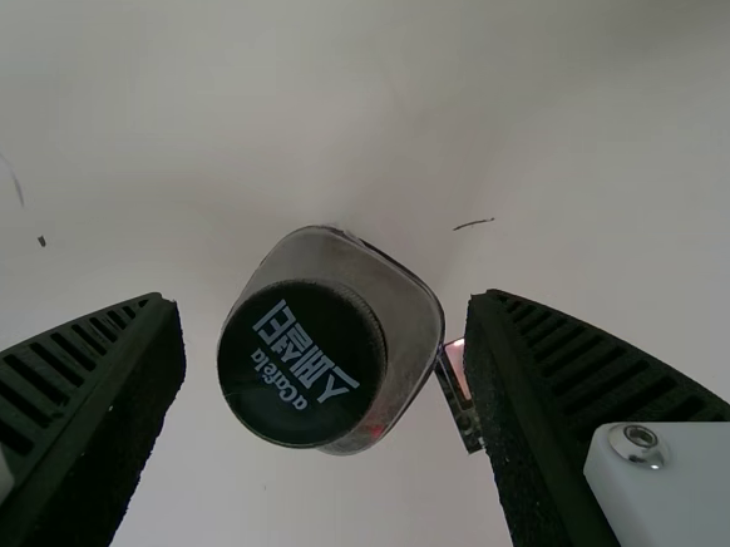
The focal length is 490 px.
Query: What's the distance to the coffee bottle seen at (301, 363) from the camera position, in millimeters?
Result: About 110 millimeters
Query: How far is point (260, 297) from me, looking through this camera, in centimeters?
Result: About 11.2 centimeters
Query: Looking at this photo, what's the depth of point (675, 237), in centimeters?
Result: About 26.2 centimeters
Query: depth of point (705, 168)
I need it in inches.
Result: About 10.3 inches
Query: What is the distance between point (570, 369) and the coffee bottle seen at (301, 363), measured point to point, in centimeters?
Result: About 5.6 centimeters
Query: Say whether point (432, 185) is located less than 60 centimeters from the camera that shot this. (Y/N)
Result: Y
